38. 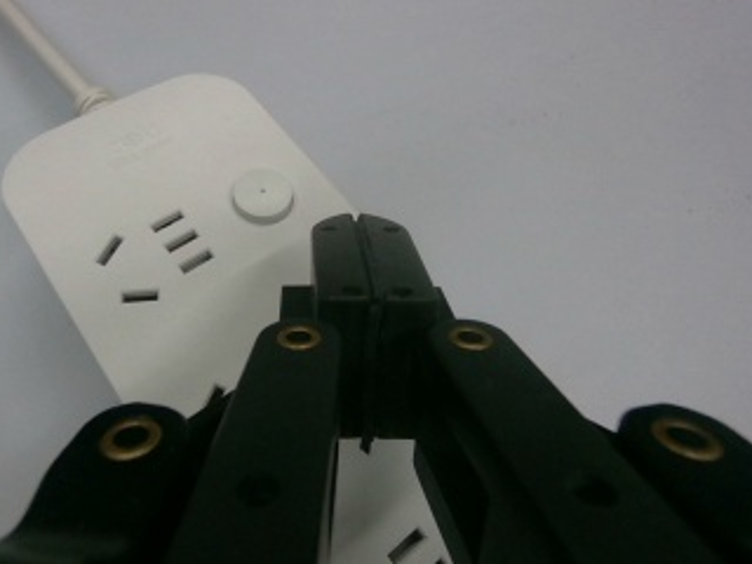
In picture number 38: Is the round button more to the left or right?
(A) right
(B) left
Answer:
B
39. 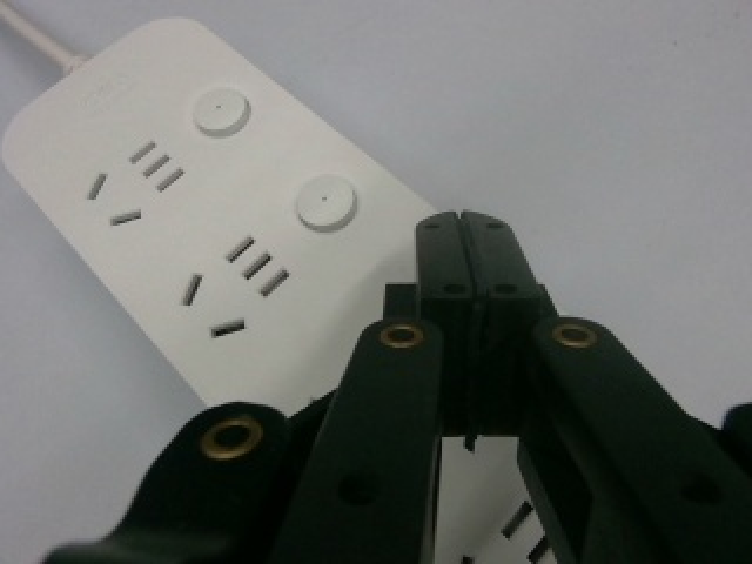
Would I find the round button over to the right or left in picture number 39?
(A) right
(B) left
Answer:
B
